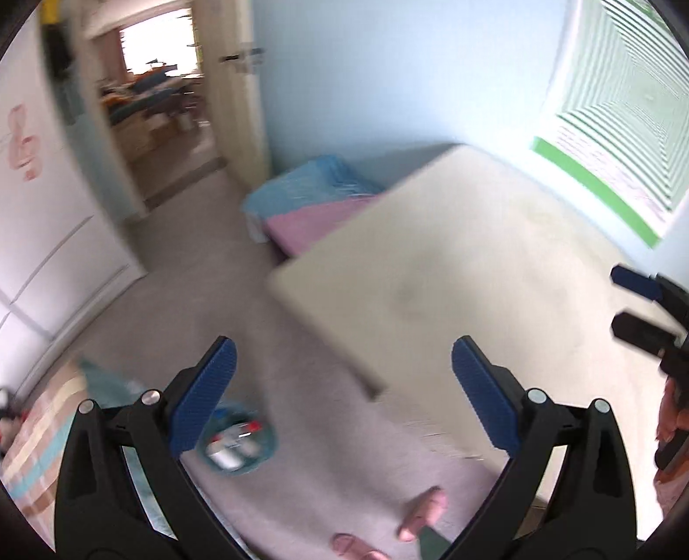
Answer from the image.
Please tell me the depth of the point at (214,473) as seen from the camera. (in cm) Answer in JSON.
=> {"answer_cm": 70.8}
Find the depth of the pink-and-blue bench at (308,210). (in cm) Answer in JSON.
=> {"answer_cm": 87.5}
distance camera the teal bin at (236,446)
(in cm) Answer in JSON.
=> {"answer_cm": 63.0}
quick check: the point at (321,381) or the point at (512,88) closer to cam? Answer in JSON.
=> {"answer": "point at (512,88)"}
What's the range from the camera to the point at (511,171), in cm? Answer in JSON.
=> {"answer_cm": 57.0}
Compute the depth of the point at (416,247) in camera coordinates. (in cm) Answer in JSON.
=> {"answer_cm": 40.8}
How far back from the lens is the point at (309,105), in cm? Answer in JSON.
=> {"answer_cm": 90.8}
